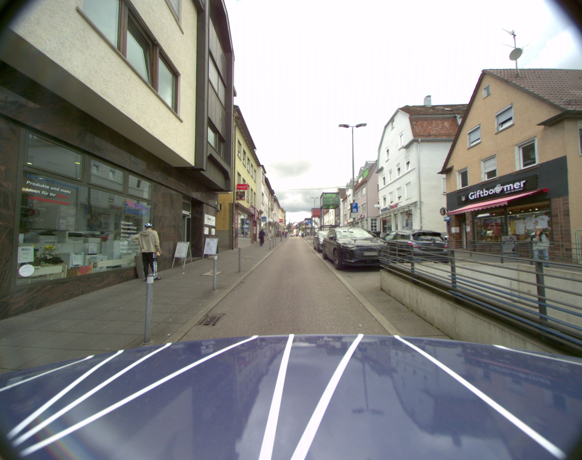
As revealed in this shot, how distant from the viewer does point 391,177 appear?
26.5m

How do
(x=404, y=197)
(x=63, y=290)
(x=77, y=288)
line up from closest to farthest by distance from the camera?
(x=63, y=290), (x=77, y=288), (x=404, y=197)

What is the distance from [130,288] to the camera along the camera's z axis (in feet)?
18.6

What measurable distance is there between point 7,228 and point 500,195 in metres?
19.3

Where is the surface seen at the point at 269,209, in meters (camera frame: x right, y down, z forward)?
(-4.10, -4.15, 37.36)

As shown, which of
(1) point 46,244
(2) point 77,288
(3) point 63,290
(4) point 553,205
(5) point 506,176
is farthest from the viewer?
(5) point 506,176

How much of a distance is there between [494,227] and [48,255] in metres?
20.7

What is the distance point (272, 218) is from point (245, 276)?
36177mm

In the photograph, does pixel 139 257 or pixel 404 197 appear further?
pixel 404 197

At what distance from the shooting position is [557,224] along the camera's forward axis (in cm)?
952

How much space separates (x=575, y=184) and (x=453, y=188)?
682cm

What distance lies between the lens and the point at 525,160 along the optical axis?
1333 centimetres

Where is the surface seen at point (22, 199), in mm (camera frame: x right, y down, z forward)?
(-4708, -578, 3568)

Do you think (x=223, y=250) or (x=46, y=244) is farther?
(x=223, y=250)

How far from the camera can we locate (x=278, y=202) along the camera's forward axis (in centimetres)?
5523

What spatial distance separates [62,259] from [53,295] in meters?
1.53

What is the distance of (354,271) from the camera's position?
7.74 meters

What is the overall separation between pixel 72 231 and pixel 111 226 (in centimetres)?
255

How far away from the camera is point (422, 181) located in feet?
66.7

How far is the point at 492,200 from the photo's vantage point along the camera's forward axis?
1258 centimetres

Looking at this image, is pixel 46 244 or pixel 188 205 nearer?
pixel 46 244

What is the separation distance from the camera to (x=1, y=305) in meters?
3.30

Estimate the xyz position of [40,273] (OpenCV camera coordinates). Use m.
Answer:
(-5.53, 0.90, 4.48)
